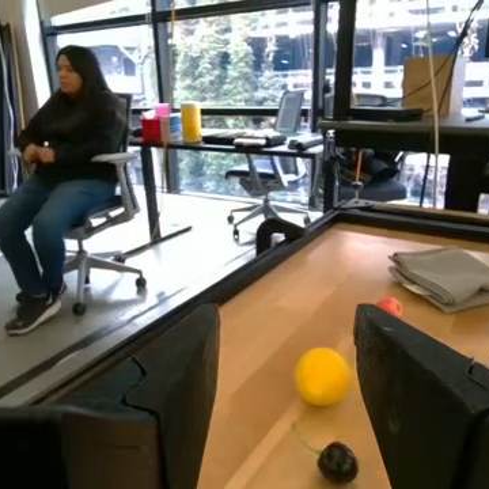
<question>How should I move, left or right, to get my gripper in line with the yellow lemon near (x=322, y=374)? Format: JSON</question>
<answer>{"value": "right"}</answer>
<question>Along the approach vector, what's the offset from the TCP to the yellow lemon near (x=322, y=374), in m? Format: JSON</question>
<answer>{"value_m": 0.195}</answer>
